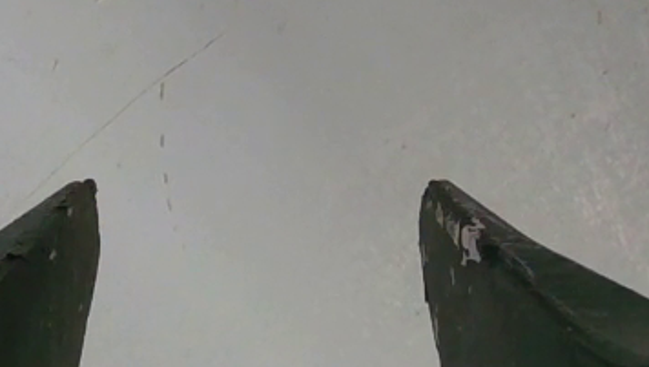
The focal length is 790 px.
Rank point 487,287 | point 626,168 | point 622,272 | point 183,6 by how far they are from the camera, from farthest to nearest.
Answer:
point 622,272 → point 626,168 → point 183,6 → point 487,287

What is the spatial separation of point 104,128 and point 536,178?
18.4 centimetres

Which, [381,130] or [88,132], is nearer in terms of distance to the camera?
[88,132]

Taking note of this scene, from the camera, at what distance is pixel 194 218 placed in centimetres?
30.0

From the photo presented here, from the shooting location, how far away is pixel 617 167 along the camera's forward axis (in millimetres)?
357

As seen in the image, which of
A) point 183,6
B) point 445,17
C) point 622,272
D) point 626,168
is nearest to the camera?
point 183,6

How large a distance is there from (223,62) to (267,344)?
12.8 centimetres

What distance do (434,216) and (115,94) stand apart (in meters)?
0.162

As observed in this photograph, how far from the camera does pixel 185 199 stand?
0.295 meters

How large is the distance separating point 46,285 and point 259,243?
8.05 inches

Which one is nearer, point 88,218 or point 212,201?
point 88,218

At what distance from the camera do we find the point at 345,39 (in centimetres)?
28.5

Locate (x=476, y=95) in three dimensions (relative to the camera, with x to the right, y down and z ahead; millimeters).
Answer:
(60, -35, 315)

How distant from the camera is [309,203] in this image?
1.029ft

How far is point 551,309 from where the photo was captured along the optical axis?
3.48 inches

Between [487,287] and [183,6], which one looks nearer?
[487,287]

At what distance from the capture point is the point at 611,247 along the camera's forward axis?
379 mm

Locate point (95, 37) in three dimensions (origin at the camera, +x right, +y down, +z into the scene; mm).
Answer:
(-77, -49, 255)

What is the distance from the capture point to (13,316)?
0.318 feet

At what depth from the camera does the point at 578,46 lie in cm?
32.0

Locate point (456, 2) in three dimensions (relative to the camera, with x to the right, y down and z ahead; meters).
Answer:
(0.049, -0.068, 0.293)

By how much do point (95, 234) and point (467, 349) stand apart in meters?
0.070
